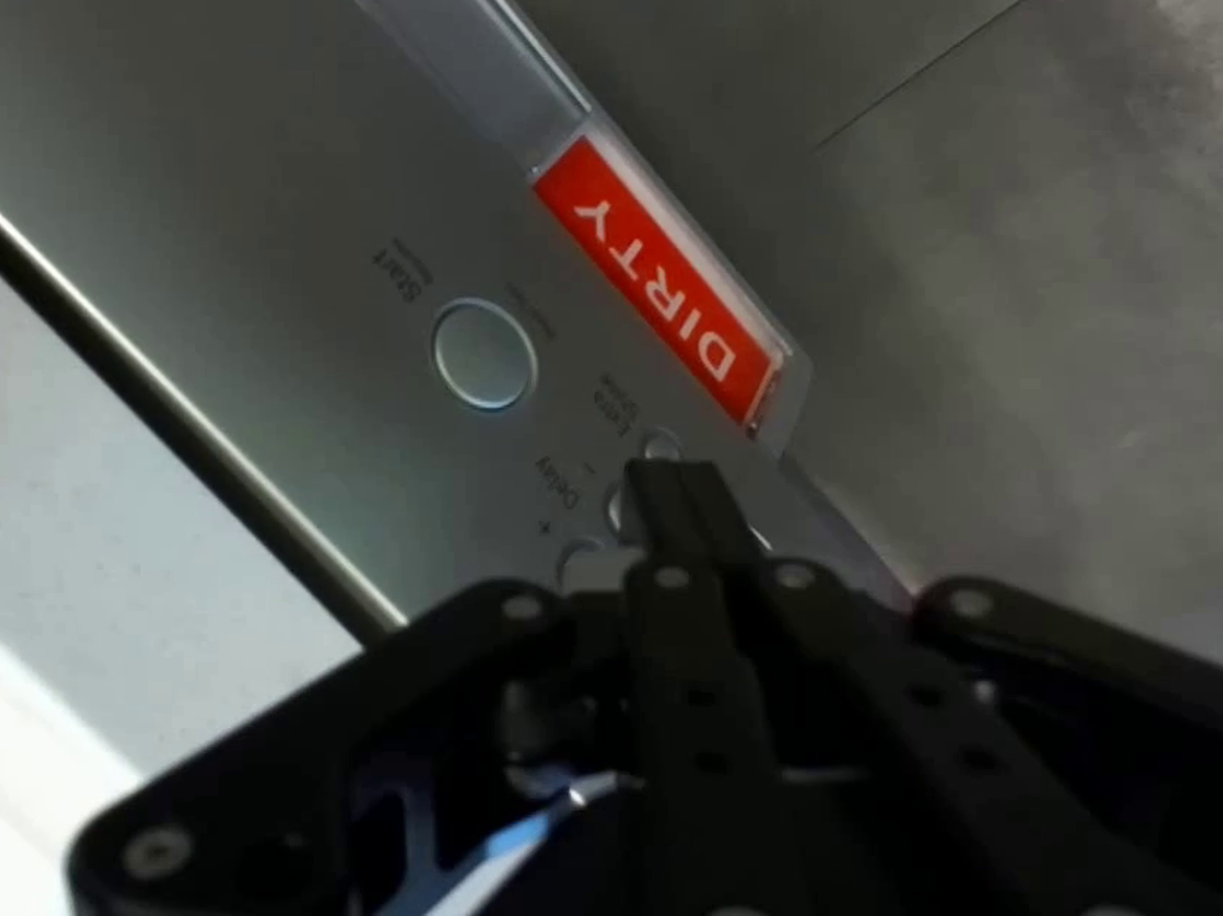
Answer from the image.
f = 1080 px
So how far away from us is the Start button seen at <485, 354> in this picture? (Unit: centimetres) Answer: 20.1 cm.
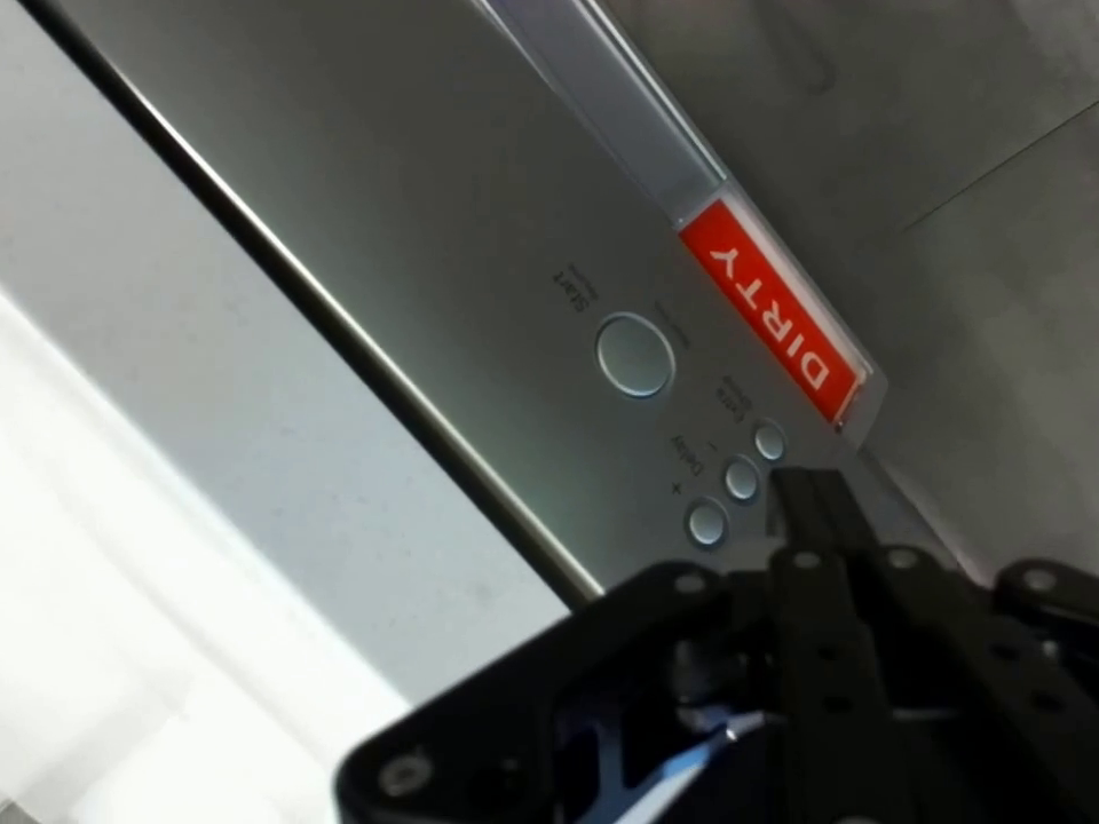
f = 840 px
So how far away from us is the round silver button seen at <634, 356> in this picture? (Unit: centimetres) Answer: 20.5 cm.
